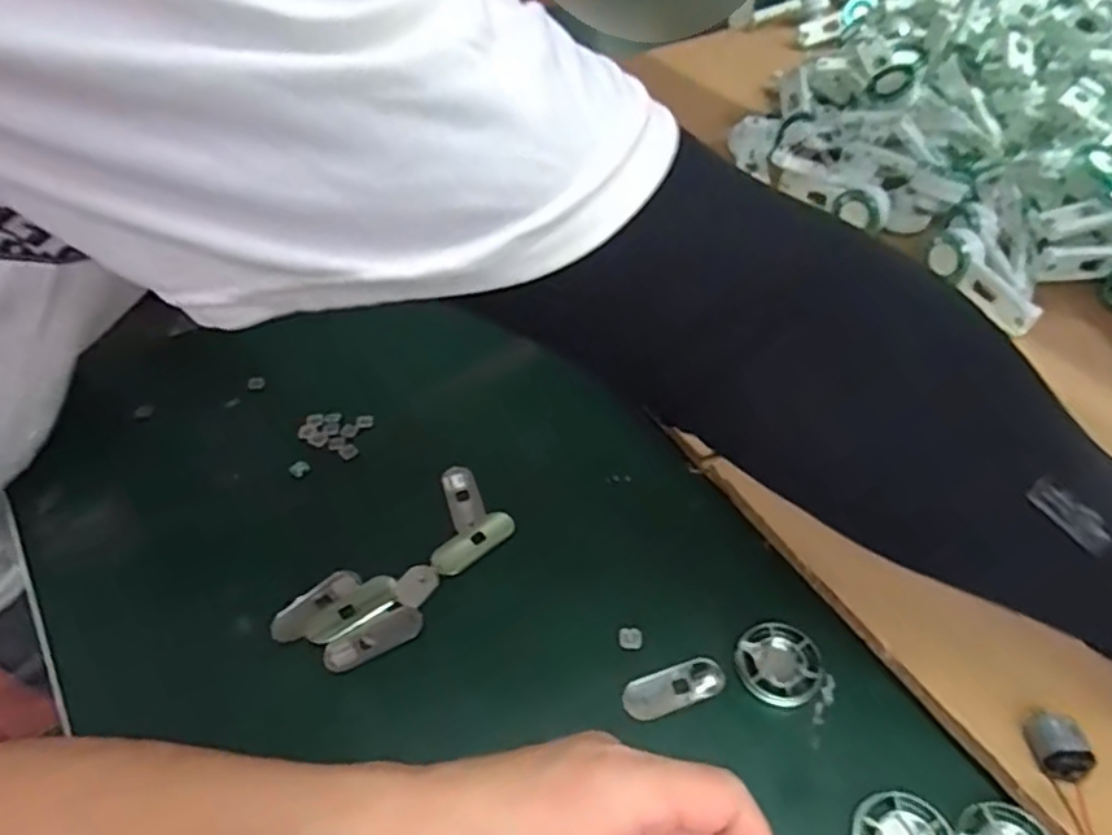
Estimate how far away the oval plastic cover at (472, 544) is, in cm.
41.9
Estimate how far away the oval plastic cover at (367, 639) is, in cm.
38.0
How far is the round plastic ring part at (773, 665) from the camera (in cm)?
36.3
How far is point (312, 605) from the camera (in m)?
0.391
